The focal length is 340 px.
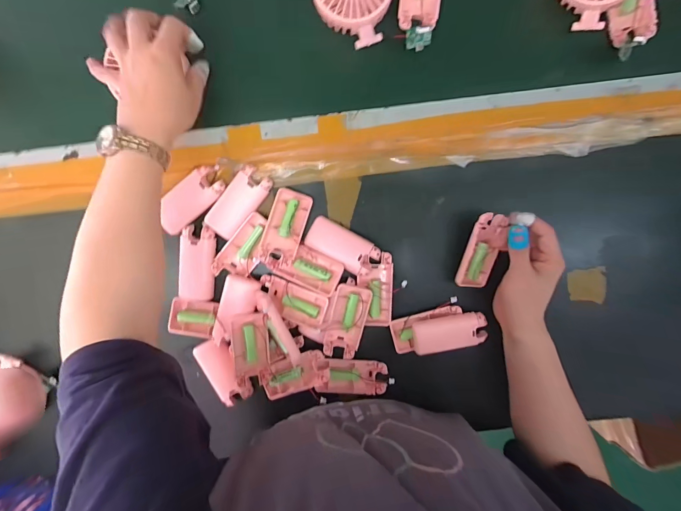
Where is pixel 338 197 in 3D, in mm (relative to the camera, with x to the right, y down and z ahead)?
(-2, -75, 440)

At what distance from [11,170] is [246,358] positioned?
37.0 cm

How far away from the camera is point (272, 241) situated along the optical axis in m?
0.42

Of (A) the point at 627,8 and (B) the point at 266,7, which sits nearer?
(A) the point at 627,8

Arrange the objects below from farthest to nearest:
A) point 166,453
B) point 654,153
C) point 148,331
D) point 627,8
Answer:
point 654,153 → point 627,8 → point 148,331 → point 166,453

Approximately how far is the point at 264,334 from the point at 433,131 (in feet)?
1.07

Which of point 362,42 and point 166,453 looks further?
point 362,42

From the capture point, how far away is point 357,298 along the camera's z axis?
1.380 ft

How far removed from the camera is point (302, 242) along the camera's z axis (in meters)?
0.43

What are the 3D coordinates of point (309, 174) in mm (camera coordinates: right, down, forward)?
(-40, -104, 434)

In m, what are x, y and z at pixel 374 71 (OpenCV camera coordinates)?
(0.058, -0.310, 0.568)

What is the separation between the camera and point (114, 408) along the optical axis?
0.25 meters

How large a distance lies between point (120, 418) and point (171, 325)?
0.655ft

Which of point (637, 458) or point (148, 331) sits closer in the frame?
point (148, 331)

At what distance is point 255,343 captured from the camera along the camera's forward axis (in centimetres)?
42.7

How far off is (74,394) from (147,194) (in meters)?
0.18

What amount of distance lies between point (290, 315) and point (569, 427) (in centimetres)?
33.7

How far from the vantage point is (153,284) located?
1.101ft

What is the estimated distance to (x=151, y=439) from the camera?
0.24 m

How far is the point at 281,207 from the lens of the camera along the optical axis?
423mm

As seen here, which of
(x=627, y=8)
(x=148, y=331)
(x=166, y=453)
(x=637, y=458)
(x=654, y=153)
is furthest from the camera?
(x=637, y=458)

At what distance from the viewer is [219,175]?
16.98 inches

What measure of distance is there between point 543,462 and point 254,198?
1.485 feet
